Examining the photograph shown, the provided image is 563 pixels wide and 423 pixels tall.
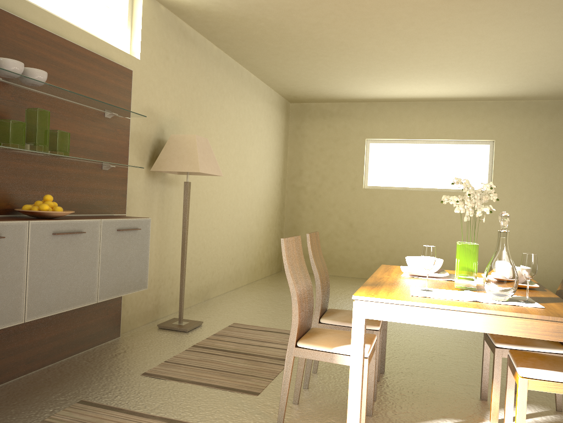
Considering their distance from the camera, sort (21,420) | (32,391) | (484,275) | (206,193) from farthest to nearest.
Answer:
(206,193) > (32,391) > (21,420) > (484,275)

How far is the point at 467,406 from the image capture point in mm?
3053

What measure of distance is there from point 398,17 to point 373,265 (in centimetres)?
461

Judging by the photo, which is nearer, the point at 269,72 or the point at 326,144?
the point at 269,72

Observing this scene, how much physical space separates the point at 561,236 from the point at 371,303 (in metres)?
6.41

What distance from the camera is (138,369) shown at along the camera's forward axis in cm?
339

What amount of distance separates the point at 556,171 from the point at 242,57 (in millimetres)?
5034

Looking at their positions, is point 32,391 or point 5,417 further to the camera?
point 32,391

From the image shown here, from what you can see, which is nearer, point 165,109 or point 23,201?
point 23,201

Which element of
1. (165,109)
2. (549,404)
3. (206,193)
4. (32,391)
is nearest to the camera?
(32,391)

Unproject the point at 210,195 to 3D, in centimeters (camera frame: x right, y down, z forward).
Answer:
(-84, -19, 576)

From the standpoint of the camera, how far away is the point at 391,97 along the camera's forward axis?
785cm

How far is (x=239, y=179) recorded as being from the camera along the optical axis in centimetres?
661

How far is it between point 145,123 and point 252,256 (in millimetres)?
3276

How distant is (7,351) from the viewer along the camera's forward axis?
3.03 meters

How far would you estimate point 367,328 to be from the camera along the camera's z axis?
307 cm

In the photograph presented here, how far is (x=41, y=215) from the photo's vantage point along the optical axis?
2.90 meters

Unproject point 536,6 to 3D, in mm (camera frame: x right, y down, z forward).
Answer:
(2180, -1747, 4171)

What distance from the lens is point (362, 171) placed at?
8.30 m

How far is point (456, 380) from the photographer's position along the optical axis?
138 inches

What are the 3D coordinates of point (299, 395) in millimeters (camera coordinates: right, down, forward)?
(112, 1118, 2964)

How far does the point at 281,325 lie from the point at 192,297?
46.7 inches

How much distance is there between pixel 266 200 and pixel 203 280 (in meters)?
2.33
